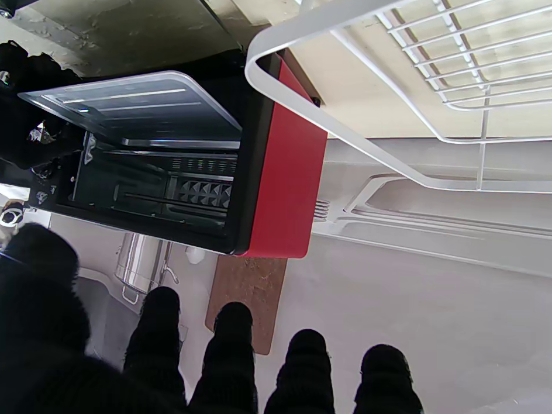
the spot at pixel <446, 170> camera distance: 47.0 cm.
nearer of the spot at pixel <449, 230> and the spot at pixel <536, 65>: The spot at pixel <536, 65>.
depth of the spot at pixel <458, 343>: 45.1 cm.
